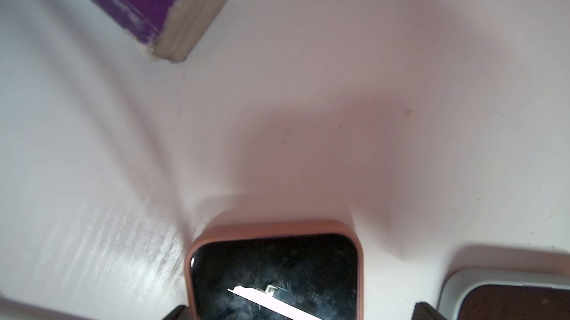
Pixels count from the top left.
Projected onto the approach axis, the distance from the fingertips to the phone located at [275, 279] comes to 10 mm.
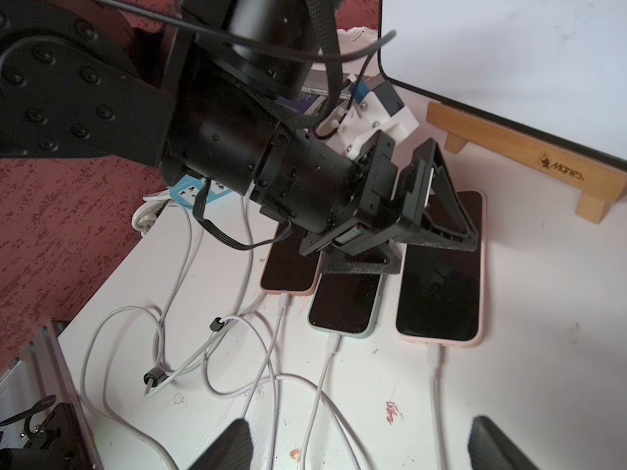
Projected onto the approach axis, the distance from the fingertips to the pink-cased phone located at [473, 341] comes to 131 mm.
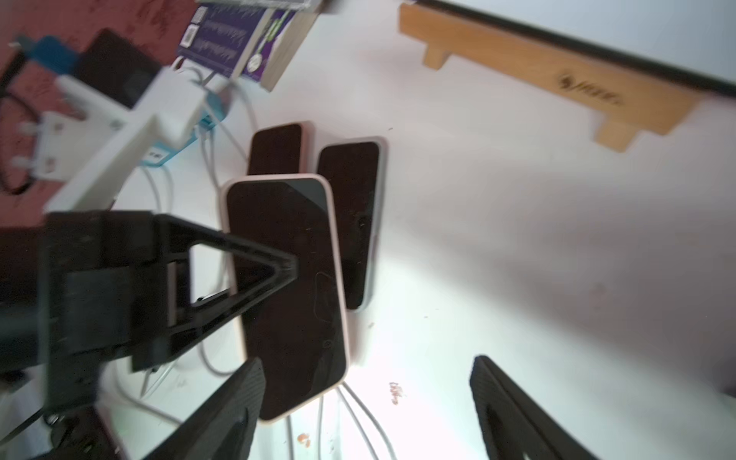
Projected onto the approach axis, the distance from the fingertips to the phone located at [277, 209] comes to 103 mm.
